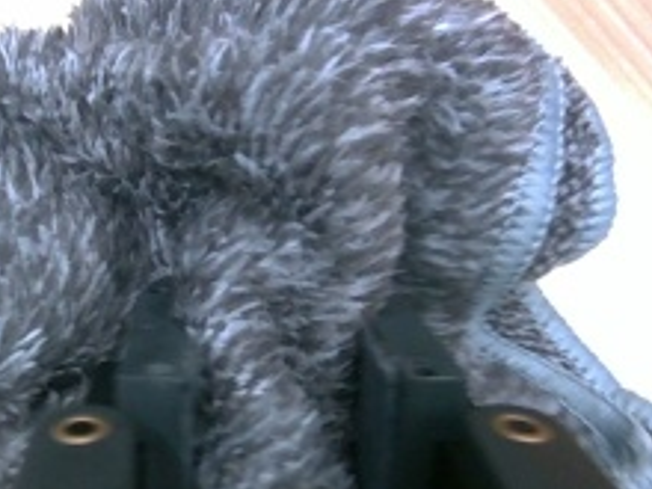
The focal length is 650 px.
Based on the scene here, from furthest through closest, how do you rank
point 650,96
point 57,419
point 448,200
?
point 650,96 > point 448,200 > point 57,419

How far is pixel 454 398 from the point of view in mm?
77

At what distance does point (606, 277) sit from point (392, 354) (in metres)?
0.072

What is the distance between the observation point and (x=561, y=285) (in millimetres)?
132

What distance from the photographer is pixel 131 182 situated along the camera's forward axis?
8.6cm

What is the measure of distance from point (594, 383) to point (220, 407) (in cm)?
5.9

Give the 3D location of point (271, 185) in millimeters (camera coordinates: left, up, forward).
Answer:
(7, 8, 85)

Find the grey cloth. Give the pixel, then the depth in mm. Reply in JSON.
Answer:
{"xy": [235, 211], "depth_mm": 86}

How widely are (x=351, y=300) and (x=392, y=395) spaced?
0.015 metres

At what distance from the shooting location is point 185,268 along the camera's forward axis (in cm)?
8.5

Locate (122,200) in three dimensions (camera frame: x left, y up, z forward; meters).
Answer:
(0.028, 0.006, 0.086)

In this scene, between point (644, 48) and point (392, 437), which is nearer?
point (392, 437)

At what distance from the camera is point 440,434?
0.255 ft

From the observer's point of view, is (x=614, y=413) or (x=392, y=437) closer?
(x=392, y=437)

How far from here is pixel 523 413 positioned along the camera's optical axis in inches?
3.06

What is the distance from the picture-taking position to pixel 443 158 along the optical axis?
0.096 m

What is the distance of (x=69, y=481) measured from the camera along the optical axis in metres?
0.058

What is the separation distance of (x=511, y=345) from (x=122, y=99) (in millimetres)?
68
